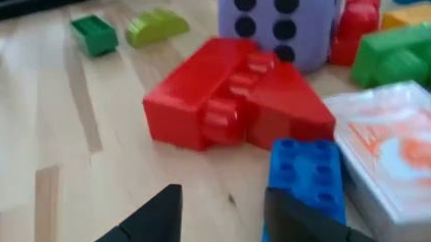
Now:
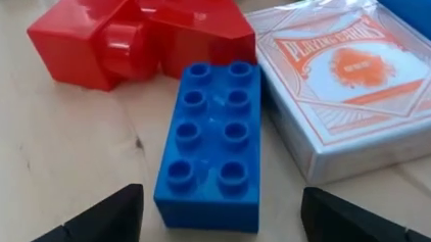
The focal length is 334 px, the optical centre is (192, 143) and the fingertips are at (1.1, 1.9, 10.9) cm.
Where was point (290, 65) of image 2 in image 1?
[363, 147]
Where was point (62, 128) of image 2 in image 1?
[163, 179]
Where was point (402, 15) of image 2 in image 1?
out of view
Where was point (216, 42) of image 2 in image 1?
[299, 122]
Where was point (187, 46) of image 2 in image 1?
[271, 122]
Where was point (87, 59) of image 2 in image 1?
[189, 127]
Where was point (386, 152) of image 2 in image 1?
out of view
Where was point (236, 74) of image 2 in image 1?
[318, 150]
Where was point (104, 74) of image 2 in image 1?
[200, 138]
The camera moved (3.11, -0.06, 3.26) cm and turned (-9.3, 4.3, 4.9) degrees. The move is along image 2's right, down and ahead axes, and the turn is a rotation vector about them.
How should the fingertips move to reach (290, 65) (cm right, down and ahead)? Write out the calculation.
Match in image 1: (363, 147)
Lens distortion: small
Without the rotation = (363, 147) rotated by (9.3, -4.3, -4.9) degrees = (332, 80)
Parallax in x = 332 − 290 = 42 px
Pixels from centre = 332 − 192 = 140 px
Depth = (focal length × move right − pixels from centre × move ahead) ÷ parallax = (334 × 3.11 − 140 × 3.26) ÷ 42 = (1038.74 − 456.4) ÷ 42 = 582.34 ÷ 42 = 13.9 cm
Right of the camera = (x − centre x) × depth ÷ focal length = (290 − 192) × 13.9 ÷ 334 = 4.1 cm
Down from the camera = (y − centre y) × depth ÷ focal length = (65 − 143) × 13.9 ÷ 334 = -3.2 cm
Offset = (right, down, depth) − fingertips = (4.1, -3.2, 13.9) − (1.1, 1.9, 10.9) = (3.0, -5.1, 3.0) cm
Between the fingers? no
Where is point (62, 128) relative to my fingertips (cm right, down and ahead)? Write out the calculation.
Match in image 1: (163, 179)
Lens distortion: small
Without the rotation = (163, 179) rotated by (9.3, -4.3, -4.9) degrees = (139, 128)
Parallax in x = 139 − 62 = 77 px
Pixels from centre = 139 − 192 = -53 px
Depth = (focal length × move right − pixels from centre × move ahead) ÷ parallax = (334 × 3.11 − (-53) × 3.26) ÷ 77 = (1038.74 − (-172.78)) ÷ 77 = 1211.52 ÷ 77 = 15.7 cm
Right of the camera = (x − centre x) × depth ÷ focal length = (62 − 192) × 15.7 ÷ 334 = -6.1 cm
Down from the camera = (y − centre y) × depth ÷ focal length = (128 − 143) × 15.7 ÷ 334 = -0.7 cm
Offset = (right, down, depth) − fingertips = (-6.1, -0.7, 15.7) − (1.1, 1.9, 10.9) = (-7.2, -2.6, 4.8) cm
Between the fingers? no
